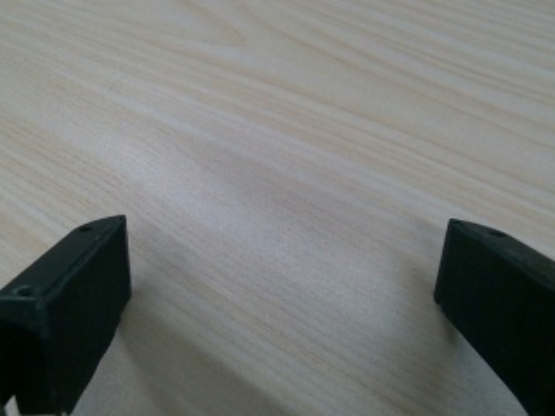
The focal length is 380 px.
I'd like to know which is nearer the camera: point (451, 288) or point (346, 84).

Point (451, 288) is the nearer one.

Need depth of point (337, 314) from the camera. [inches]

Maybe 4.0 inches.

From this vantage point, how far off is point (129, 96) (inches)?

I'd estimate 5.3 inches.

Does point (313, 169) appear closer to the camera than point (429, 65) in this picture? Reply YES or NO.

YES.

In this image, is point (434, 141) over 8.3 inches away from the camera? Reply YES or NO.

NO.

